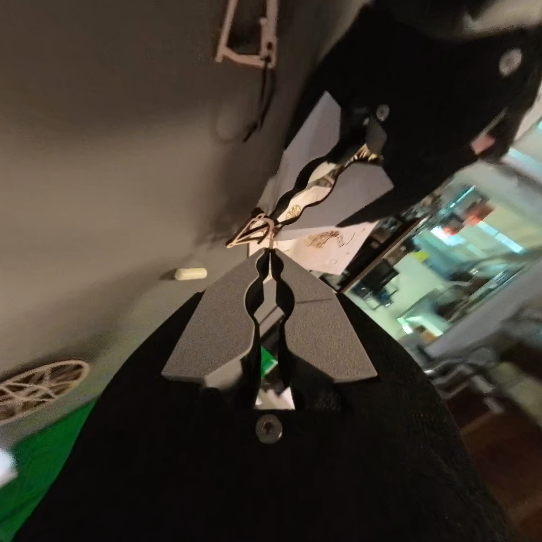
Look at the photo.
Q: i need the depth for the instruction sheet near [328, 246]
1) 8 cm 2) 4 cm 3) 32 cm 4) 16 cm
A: 3
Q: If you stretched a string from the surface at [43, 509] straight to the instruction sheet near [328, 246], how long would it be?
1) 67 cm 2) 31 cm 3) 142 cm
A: 2
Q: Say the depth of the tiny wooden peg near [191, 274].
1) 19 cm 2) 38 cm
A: 1
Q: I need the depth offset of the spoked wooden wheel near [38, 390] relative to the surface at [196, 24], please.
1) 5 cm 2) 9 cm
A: 2
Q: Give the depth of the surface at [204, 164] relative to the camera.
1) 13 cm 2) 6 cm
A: 1
